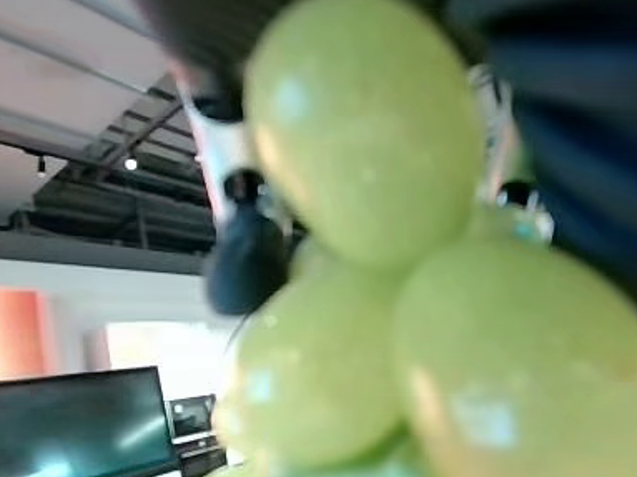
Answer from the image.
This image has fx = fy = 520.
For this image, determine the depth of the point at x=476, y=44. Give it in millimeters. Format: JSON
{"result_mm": 53}

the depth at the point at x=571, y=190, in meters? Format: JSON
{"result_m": 0.051}

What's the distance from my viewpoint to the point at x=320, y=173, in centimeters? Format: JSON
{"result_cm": 5.5}

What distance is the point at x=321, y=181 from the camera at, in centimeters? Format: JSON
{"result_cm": 5.5}

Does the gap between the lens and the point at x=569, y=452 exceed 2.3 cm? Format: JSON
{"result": true}

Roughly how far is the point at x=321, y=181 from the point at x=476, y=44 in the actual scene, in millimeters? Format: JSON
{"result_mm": 20}

